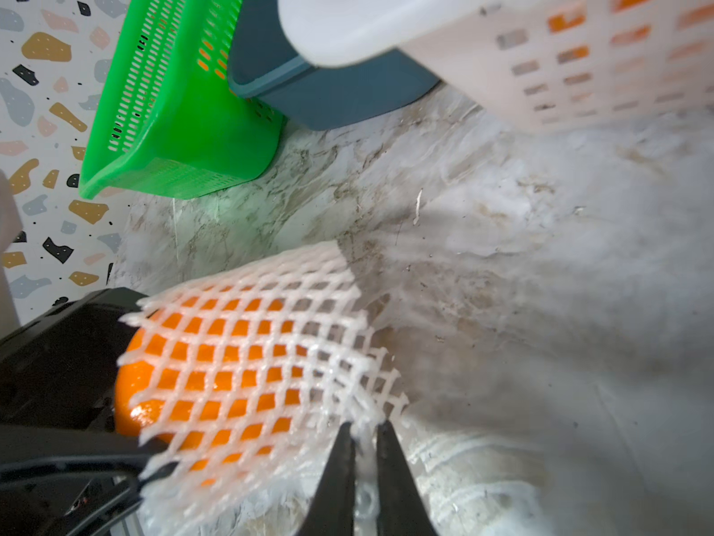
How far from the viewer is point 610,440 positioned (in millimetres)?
98

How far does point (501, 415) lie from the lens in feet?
0.391

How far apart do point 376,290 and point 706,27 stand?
0.461 ft

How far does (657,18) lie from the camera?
60 mm

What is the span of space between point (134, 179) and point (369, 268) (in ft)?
0.786

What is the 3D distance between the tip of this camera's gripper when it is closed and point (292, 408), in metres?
0.028

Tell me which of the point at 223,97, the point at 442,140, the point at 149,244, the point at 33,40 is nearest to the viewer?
the point at 442,140

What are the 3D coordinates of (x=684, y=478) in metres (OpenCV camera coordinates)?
(0.097, 0.058, 0.086)

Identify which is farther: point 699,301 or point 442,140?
point 442,140

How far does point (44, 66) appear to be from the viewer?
52.1 centimetres

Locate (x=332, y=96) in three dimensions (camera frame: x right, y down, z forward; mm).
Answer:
(-14, -93, 176)

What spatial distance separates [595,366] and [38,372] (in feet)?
0.725

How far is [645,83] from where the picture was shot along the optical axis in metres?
0.083

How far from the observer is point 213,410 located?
10.1 centimetres

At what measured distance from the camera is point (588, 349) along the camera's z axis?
0.106 meters

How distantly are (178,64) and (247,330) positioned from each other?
0.525ft

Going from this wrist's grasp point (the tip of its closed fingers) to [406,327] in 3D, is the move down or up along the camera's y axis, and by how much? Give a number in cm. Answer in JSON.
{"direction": "up", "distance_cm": 2.1}

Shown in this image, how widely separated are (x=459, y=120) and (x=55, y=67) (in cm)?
72.5

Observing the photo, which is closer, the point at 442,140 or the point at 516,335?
the point at 516,335

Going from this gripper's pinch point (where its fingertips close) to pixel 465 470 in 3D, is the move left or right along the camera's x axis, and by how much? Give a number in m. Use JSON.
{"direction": "right", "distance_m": 0.042}

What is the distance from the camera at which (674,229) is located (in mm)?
97

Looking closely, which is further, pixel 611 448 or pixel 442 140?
pixel 442 140

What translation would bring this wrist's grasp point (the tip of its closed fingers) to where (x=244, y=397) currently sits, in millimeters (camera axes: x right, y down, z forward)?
(-42, -9, 8)

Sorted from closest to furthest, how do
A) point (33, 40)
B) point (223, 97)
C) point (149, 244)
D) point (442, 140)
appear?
point (442, 140) → point (223, 97) → point (149, 244) → point (33, 40)

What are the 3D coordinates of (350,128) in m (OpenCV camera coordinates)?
(-0.004, -0.094, 0.216)

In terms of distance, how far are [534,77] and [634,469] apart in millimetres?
116

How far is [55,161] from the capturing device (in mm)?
551
